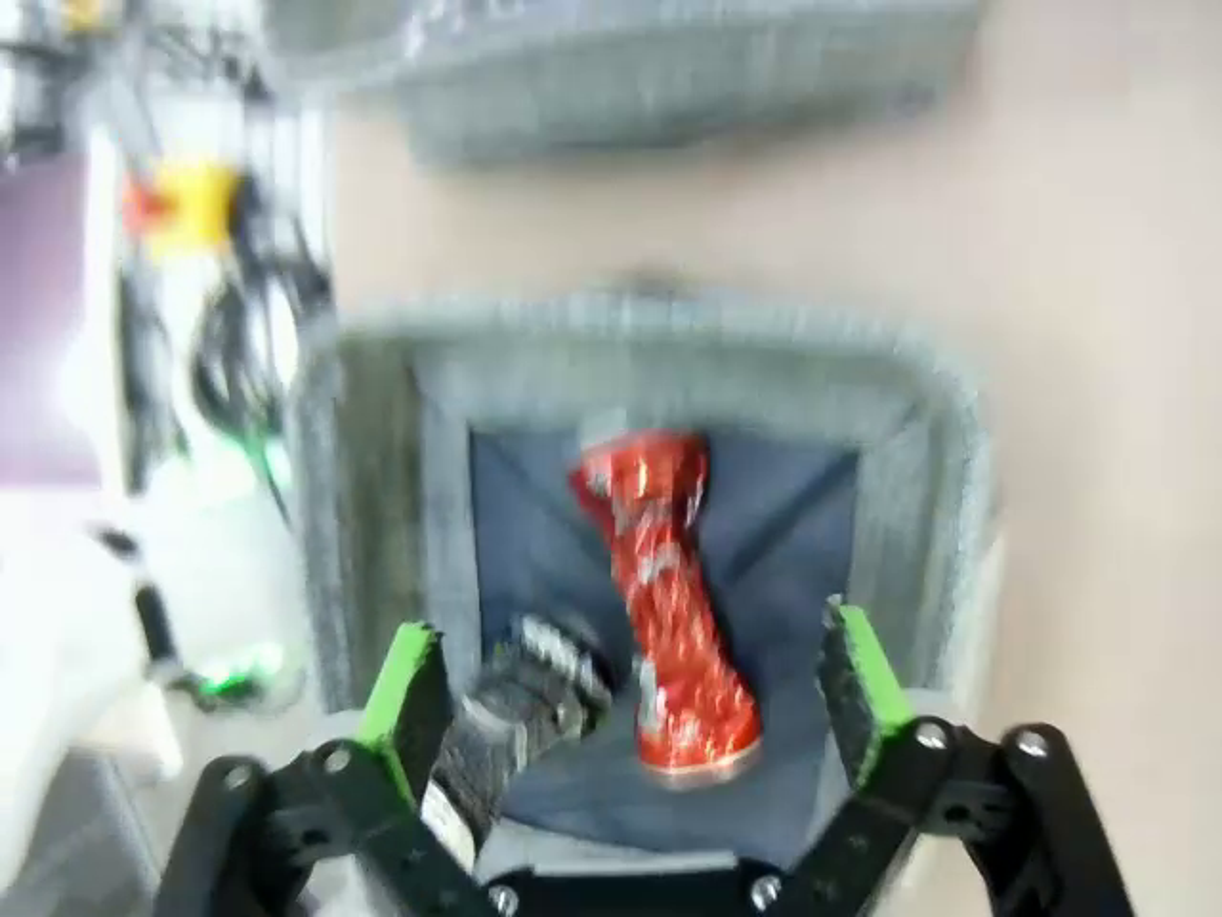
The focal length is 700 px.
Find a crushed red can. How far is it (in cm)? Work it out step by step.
Position in the image: (638, 482)
Edges: (632, 433), (701, 782)
Span in pixels = √((701 - 632)² + (782 - 433)²) = 356 px
True span ≈ 13.3 cm
Distance = focal length × true span / span in pixels = 700 × 13.3 / 356 = 26.2 cm
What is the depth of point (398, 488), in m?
0.290
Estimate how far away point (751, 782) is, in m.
0.281
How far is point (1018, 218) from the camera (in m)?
0.216
